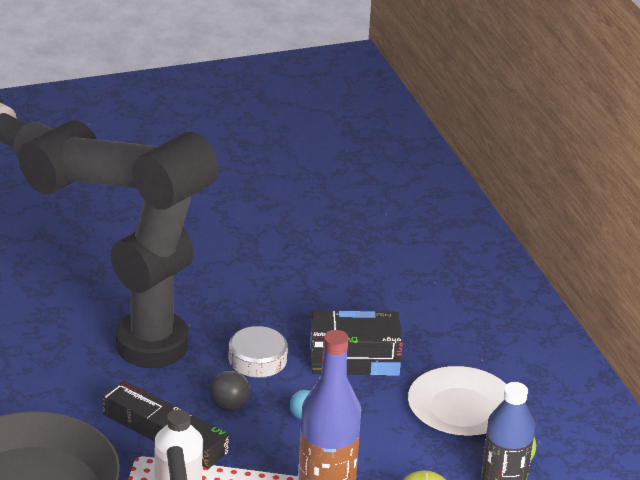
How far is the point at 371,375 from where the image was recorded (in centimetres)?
298.1

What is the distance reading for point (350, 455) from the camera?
8.636 ft

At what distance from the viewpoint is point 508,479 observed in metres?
2.723

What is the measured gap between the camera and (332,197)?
3.357m

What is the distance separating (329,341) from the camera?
100.32 inches

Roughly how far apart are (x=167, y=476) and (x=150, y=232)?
355mm

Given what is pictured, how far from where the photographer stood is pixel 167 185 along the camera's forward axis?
2.749 metres

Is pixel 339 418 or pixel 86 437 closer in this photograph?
pixel 339 418

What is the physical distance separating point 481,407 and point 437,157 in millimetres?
664

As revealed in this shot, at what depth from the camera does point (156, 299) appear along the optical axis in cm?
292.3

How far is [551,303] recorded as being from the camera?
3.146m

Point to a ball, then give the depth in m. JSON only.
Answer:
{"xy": [230, 390], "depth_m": 2.863}

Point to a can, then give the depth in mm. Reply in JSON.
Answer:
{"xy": [258, 352], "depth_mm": 2956}

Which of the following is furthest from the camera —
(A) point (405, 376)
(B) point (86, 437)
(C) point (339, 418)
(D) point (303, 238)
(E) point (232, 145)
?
(E) point (232, 145)

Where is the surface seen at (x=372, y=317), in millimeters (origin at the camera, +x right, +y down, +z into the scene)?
(77, 113, 2993)

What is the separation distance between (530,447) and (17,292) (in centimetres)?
85.8

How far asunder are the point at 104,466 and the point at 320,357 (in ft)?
1.240

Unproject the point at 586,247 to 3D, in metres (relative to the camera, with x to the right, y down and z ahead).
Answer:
(0.395, 0.011, 3.043)

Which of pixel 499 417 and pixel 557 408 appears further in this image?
pixel 557 408
